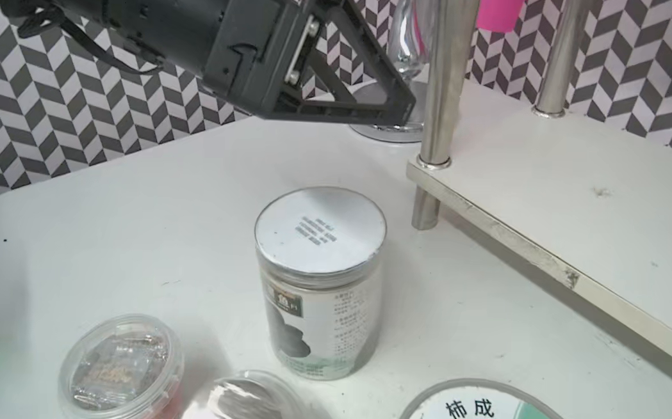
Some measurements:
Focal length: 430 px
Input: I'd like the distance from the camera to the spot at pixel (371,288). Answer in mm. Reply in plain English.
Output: About 268 millimetres.
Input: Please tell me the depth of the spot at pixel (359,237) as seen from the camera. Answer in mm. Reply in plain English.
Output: Its depth is about 260 millimetres.
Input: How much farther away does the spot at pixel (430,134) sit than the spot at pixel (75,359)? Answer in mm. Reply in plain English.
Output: My estimate is 147 millimetres.
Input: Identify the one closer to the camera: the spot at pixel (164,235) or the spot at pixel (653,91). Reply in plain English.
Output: The spot at pixel (164,235) is nearer the lens.
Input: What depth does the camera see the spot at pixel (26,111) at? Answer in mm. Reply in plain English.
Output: Its depth is about 479 millimetres.
